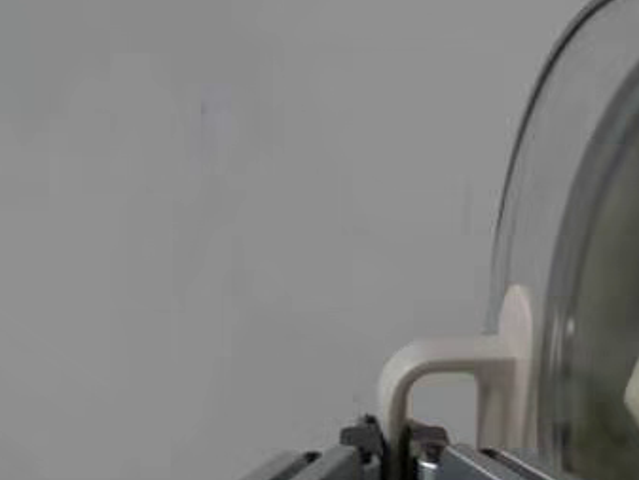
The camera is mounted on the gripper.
**How far does the surface at <12, 186> lie from the point of view of this shot in mm?**
I'd estimate 527 millimeters.

**At what distance from the camera does the surface at <423, 107> appear in mm?**
Maybe 503 millimeters.

**What's the depth to the surface at <328, 243> in mm?**
That's 511 millimeters.

**Work out how far the surface at <270, 399> is from the camera's viewpoint. [mm]**
Depth: 519 millimeters.

**If I'm looking through this camera, how far away is the surface at <40, 29> in mm?**
Depth: 523 millimeters.

**Could you estimate how far the surface at <272, 228> is from the camera in mm?**
Close to 514 millimeters.

